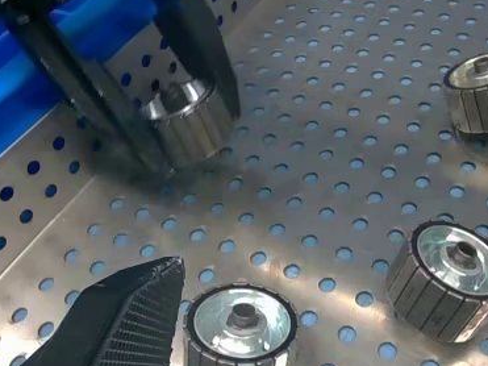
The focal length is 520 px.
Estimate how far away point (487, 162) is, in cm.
25.4
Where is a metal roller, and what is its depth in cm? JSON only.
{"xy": [447, 279], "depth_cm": 17.7}
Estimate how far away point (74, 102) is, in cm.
22.1
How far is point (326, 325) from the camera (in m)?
0.207
